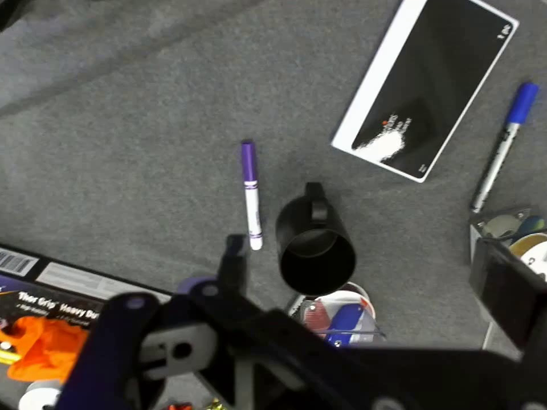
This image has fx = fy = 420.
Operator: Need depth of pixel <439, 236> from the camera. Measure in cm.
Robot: 55.3
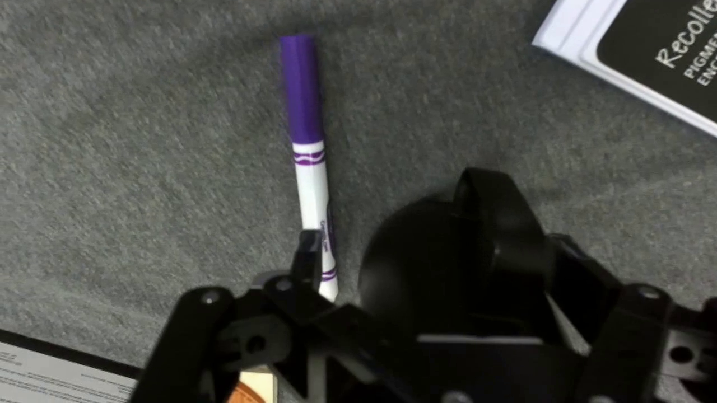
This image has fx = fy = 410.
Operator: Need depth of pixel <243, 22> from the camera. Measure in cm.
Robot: 17.9
